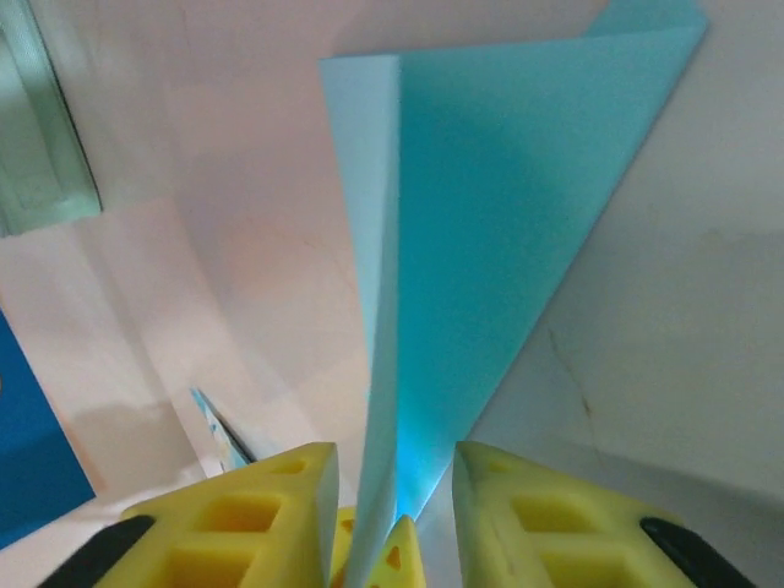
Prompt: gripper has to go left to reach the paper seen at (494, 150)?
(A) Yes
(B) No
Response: B

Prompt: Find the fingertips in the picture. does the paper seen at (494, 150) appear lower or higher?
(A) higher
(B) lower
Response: A

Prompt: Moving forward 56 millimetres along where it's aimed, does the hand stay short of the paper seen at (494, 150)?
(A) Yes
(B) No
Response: B

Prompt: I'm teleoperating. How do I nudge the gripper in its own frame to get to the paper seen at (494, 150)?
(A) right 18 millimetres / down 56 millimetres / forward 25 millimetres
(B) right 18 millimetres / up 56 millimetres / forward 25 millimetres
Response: B

